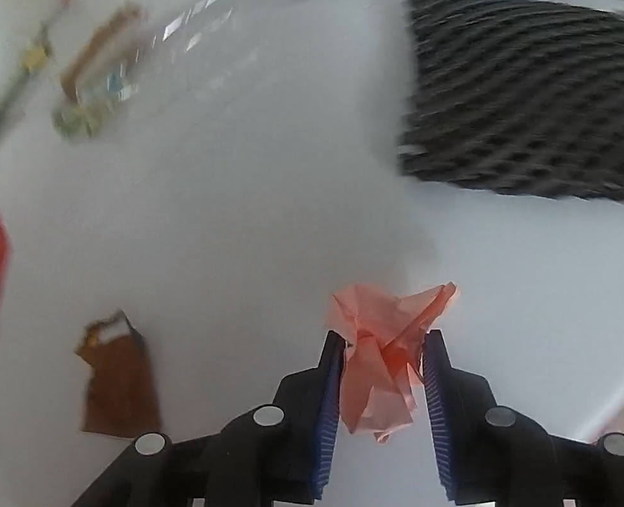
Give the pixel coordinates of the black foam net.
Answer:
(536, 100)

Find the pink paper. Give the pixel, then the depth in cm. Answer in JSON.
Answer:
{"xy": [384, 354], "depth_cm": 10.7}

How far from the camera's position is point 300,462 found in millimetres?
67

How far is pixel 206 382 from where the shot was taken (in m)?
0.175

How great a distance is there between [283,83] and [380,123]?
0.073 metres

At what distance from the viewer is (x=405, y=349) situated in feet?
0.351

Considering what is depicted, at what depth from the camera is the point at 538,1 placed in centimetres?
13.6

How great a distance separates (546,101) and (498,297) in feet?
0.264

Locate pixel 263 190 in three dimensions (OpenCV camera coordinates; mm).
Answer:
(-25, -31, 195)

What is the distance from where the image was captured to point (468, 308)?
13.9 centimetres

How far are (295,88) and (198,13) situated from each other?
18.2 cm

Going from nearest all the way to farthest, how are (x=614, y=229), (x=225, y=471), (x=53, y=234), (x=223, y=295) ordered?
1. (x=225, y=471)
2. (x=614, y=229)
3. (x=223, y=295)
4. (x=53, y=234)

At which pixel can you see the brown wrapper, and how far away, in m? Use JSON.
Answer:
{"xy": [120, 380], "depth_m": 0.177}

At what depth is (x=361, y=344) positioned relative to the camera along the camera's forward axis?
0.354 feet

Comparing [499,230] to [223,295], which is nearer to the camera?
[499,230]

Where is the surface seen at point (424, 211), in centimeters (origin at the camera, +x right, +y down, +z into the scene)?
(4.7, -1.7, 15.7)

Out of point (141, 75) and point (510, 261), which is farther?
point (141, 75)

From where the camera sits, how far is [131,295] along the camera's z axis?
0.698ft

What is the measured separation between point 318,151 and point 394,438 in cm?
13.5

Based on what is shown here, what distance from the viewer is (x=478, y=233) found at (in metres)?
0.145
